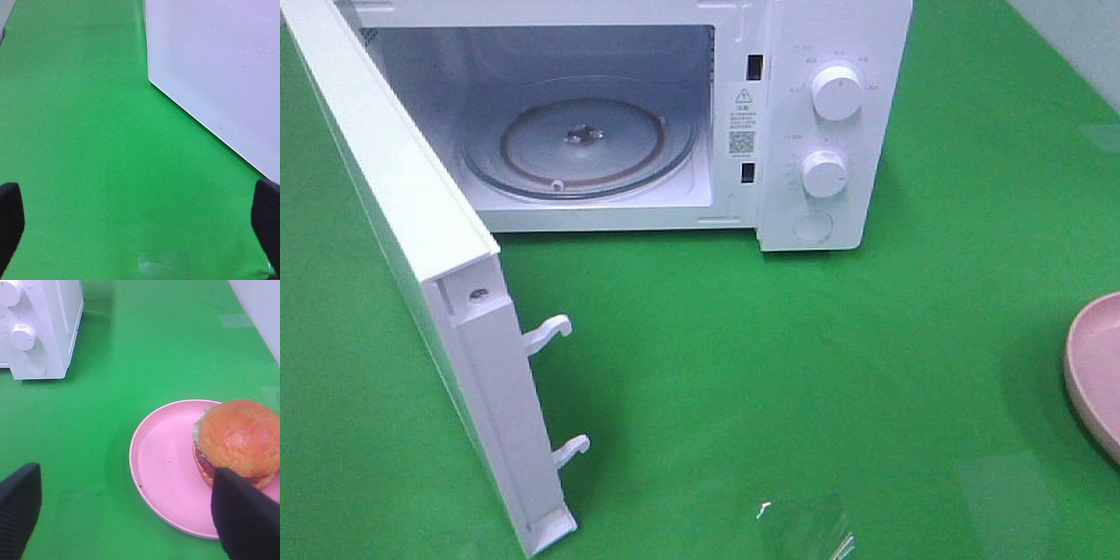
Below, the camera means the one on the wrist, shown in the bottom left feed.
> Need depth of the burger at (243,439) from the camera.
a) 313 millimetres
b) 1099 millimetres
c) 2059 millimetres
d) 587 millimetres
a
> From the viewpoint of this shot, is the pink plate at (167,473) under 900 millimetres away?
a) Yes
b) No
a
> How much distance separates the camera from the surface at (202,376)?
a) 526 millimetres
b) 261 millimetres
a
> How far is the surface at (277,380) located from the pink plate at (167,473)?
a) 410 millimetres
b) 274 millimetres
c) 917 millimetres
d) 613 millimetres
b
